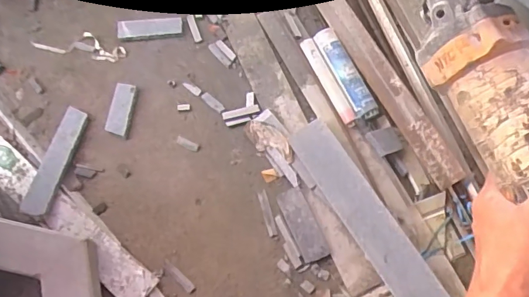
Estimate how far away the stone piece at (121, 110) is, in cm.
114.6
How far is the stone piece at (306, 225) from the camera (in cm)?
106.9
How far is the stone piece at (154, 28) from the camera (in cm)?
122.0
